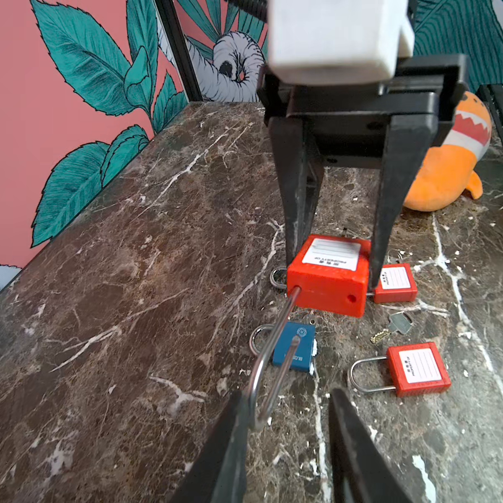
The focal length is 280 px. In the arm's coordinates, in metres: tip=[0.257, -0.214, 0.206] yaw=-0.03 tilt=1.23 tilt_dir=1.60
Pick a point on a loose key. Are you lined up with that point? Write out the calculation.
Loose key: pixel (392, 327)
Where the gripper would land if lowered vertically: (321, 478)
Error right in the image ≈ 0.088 m
Error up in the image ≈ 0.120 m
Image right, in the arm's axes = (cos(yaw), sin(yaw)) = (cos(-0.03), sin(-0.03)) = (1.000, -0.030)
Image up, in the arm's axes = (-sin(yaw), cos(yaw)) = (0.030, 1.000)
Move = error right × image right + error up × image up = 0.088 × (1.000, -0.030) + 0.120 × (0.030, 1.000) = (0.092, 0.117) m
Target = tip + move = (0.257, -0.214) + (0.092, 0.117) = (0.349, -0.097) m
Length of the move = √(0.092² + 0.117²) = 0.149 m
Lined up (within 0.02 m)? 0.149 ≥ 0.02, so no
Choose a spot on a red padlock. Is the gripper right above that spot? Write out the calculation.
Red padlock: pixel (327, 283)
Where the gripper would land if lowered vertically: (321, 478)
Error right in the image ≈ 0.019 m
Error up in the image ≈ 0.052 m
Image right, in the arm's axes = (cos(yaw), sin(yaw)) = (cos(-0.03), sin(-0.03)) = (1.000, -0.030)
Image up, in the arm's axes = (-sin(yaw), cos(yaw)) = (0.030, 1.000)
Move = error right × image right + error up × image up = 0.019 × (1.000, -0.030) + 0.052 × (0.030, 1.000) = (0.021, 0.051) m
Target = tip + move = (0.257, -0.214) + (0.021, 0.051) = (0.278, -0.163) m
Length of the move = √(0.021² + 0.051²) = 0.055 m
Lined up (within 0.02 m)? 0.055 ≥ 0.02, so no
